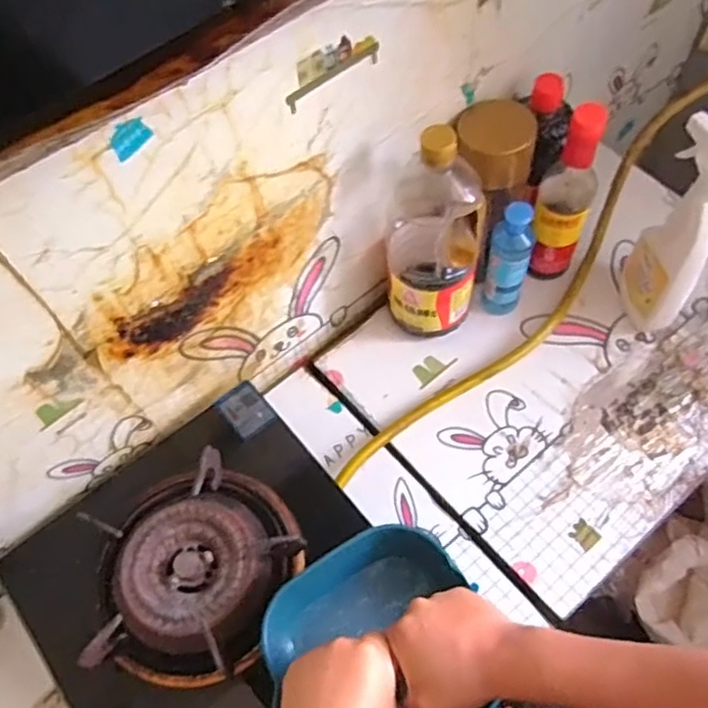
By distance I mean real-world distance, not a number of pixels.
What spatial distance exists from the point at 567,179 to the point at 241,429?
46.3 centimetres

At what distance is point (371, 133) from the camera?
655mm

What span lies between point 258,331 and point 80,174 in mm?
301

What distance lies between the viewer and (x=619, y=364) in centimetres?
80.2

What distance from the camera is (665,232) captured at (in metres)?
0.72

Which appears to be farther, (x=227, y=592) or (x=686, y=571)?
(x=686, y=571)

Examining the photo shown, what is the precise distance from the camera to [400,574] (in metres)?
0.57

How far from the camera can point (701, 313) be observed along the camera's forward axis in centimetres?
83.7

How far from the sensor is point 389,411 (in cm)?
79.2

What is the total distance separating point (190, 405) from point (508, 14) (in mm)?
530

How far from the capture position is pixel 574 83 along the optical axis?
86.2cm

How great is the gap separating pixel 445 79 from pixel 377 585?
0.51 meters

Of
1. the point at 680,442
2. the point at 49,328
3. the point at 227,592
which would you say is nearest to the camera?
the point at 49,328

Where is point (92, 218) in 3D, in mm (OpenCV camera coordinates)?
(-195, -98, 495)

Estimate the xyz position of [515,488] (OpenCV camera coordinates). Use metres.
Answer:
(0.192, 0.163, 0.735)

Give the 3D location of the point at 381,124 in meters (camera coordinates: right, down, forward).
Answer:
(0.029, -0.222, 0.657)

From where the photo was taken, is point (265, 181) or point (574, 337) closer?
point (265, 181)

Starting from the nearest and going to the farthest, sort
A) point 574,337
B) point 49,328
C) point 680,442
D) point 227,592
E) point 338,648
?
point 338,648
point 49,328
point 227,592
point 680,442
point 574,337

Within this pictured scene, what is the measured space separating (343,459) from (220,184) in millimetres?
354

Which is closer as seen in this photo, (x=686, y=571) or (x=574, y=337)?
(x=574, y=337)

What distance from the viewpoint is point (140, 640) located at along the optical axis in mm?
589

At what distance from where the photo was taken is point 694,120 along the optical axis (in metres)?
0.64

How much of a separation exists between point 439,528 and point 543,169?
444mm
